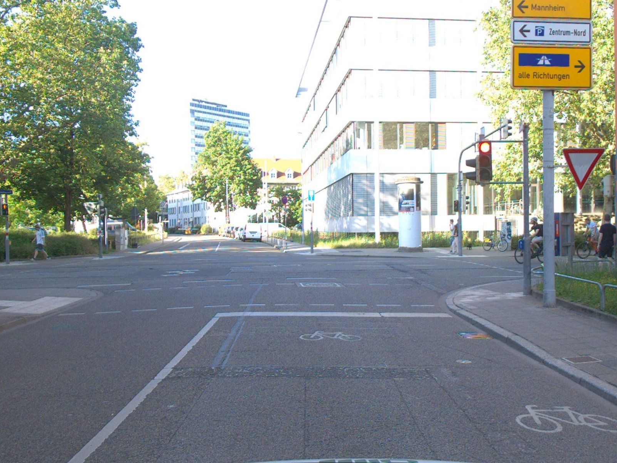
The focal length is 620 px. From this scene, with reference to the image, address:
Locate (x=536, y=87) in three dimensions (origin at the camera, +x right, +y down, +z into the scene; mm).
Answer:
(4103, -2477, 11040)

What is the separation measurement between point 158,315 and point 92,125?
102ft

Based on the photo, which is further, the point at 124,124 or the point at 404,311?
the point at 124,124

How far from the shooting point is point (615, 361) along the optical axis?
697cm

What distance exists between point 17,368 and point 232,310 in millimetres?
4592

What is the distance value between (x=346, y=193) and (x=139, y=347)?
42681 mm

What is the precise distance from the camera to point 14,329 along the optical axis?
10926mm

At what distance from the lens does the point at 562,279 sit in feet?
41.4

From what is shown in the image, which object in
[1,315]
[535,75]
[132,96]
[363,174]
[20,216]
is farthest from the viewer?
[20,216]

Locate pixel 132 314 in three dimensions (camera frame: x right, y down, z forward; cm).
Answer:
(-337, 151, 1208)

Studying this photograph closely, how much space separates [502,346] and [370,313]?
134 inches

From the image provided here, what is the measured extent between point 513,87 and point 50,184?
4180cm

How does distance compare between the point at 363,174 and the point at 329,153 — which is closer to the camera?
the point at 363,174

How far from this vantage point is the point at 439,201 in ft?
156

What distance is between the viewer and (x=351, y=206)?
47.5 meters

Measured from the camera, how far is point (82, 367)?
7457mm

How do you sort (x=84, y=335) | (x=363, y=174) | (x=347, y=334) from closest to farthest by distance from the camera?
(x=347, y=334) → (x=84, y=335) → (x=363, y=174)

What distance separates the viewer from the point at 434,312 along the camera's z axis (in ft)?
37.9

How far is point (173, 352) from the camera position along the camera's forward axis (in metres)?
7.95

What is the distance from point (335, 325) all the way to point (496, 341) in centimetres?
254

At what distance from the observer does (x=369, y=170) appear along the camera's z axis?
46958mm

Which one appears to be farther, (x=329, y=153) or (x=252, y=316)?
(x=329, y=153)

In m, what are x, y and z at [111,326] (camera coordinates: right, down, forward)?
(-3.28, 1.51, 10.56)
